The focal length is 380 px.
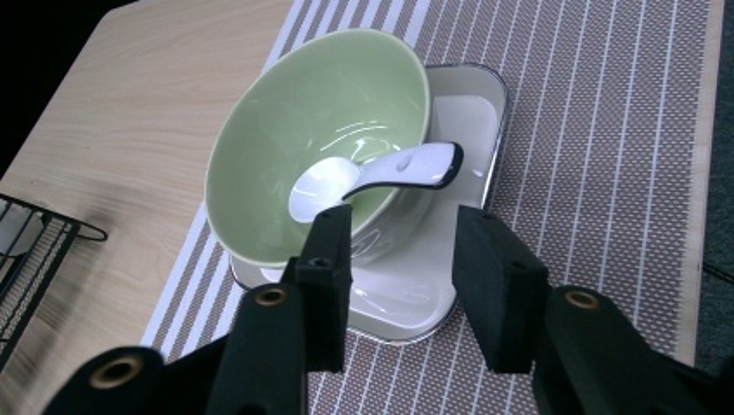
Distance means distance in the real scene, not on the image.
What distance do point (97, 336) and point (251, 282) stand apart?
177 mm

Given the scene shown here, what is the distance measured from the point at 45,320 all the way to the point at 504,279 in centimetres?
44.1

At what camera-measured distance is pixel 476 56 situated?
0.231 metres

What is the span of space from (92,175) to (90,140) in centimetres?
6.8

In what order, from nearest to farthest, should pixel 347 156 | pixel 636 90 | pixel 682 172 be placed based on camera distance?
pixel 682 172, pixel 636 90, pixel 347 156

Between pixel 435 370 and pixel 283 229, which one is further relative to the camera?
pixel 283 229

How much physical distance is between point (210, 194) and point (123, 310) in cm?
18.5

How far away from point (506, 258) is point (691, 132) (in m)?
0.147

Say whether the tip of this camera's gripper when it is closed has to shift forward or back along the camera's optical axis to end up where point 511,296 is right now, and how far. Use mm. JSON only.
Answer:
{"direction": "back", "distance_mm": 40}

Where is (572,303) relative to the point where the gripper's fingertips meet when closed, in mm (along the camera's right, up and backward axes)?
(28, -11, 45)

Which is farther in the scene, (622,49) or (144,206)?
(144,206)

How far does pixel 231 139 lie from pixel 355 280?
10.3cm

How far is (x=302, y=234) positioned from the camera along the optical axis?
20.5 cm

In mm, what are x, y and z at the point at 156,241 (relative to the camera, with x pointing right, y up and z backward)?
(-177, -29, -316)

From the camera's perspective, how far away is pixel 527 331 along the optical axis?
7.5 cm

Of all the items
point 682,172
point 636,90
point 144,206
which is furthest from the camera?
point 144,206

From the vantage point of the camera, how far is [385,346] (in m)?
0.187

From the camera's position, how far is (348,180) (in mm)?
200

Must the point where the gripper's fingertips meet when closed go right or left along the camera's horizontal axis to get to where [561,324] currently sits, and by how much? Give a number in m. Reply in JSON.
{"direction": "right", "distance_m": 0.024}

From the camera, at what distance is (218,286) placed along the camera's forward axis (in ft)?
0.852

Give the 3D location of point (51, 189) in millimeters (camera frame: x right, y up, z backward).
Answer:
(-393, 22, -465)

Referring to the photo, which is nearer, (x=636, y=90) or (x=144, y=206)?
(x=636, y=90)

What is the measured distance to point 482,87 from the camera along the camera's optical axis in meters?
0.204

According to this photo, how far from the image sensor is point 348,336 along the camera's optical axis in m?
0.198

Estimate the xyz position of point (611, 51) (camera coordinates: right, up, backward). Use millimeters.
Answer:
(126, 80, -191)

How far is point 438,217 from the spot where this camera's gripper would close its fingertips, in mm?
89

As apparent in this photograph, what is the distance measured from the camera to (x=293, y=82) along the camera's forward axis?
8.16 inches
